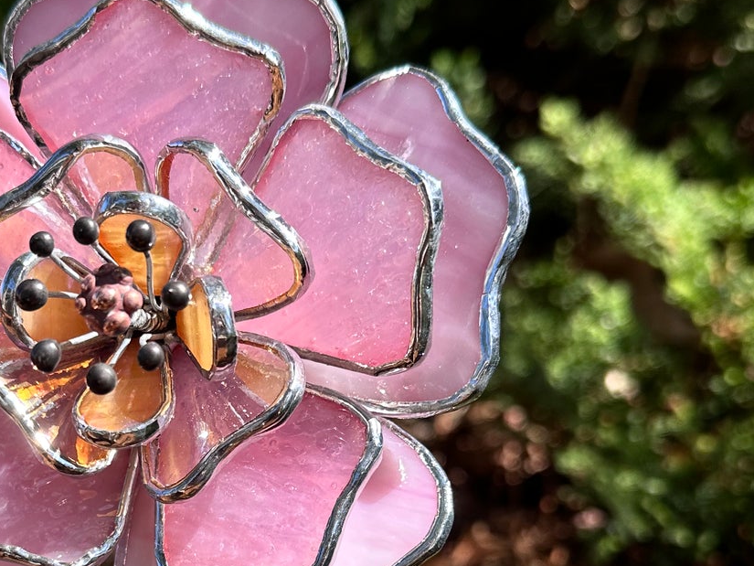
the flower center at [107, 302] depth from viewpoint ... 0.290 m.
grip width for the flower center at [107, 302] ... 0.035 m.
dist the flower center at [107, 302] to the pink peony flower sculpture at [158, 309] ... 0.011 m.
